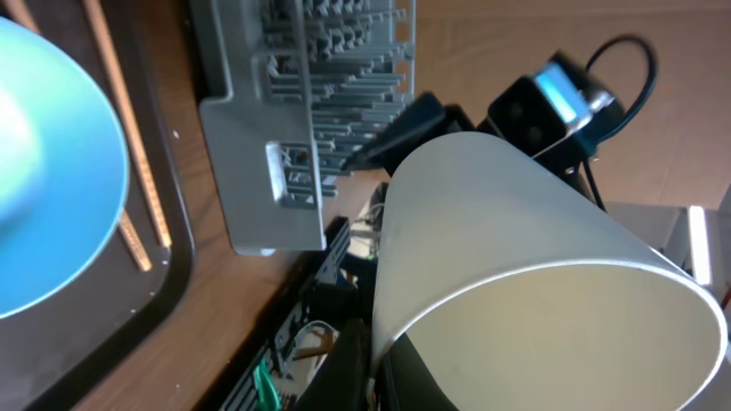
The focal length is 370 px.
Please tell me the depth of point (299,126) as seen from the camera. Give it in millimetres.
302 mm
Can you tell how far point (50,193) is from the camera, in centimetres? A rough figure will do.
19 cm
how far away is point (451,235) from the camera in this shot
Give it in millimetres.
82 mm
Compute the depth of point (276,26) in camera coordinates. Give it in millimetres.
281 mm
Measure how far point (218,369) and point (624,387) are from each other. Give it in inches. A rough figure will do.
15 in
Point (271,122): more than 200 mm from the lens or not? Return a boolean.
True
